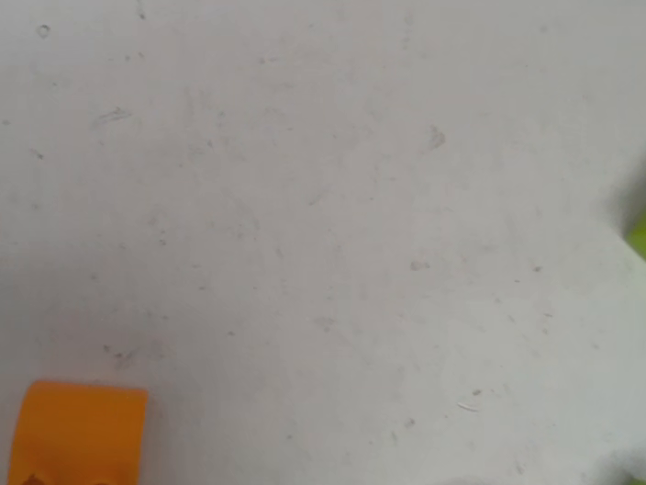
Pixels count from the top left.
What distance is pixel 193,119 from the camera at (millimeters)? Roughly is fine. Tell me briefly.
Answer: Pixel 193,119 sits 183mm from the camera.
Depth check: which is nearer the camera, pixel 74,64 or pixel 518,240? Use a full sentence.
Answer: In the comparison between pixel 74,64 and pixel 518,240, the closer to the camera is pixel 74,64.
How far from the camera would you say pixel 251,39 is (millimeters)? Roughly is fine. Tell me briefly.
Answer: The estimated depth of pixel 251,39 from the camera is 192mm.
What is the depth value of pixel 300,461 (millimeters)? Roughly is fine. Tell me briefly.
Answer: The image puts pixel 300,461 at a depth of 176mm.
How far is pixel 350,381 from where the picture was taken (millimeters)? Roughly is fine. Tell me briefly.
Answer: The depth at pixel 350,381 is 184mm.
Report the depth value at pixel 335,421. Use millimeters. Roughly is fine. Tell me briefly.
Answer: The depth at pixel 335,421 is 181mm.
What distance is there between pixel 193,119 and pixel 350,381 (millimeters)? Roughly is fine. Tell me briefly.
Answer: A string stretched from pixel 193,119 to pixel 350,381 would measure 86mm.
